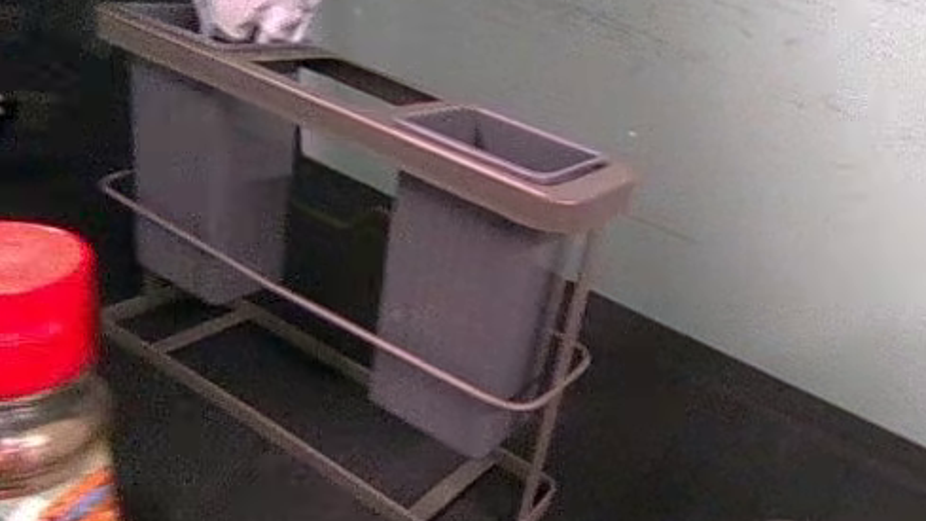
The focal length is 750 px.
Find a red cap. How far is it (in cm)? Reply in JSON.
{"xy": [27, 287], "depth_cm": 13.4}
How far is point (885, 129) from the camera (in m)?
0.705
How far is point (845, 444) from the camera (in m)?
0.447
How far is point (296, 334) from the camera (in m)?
0.404
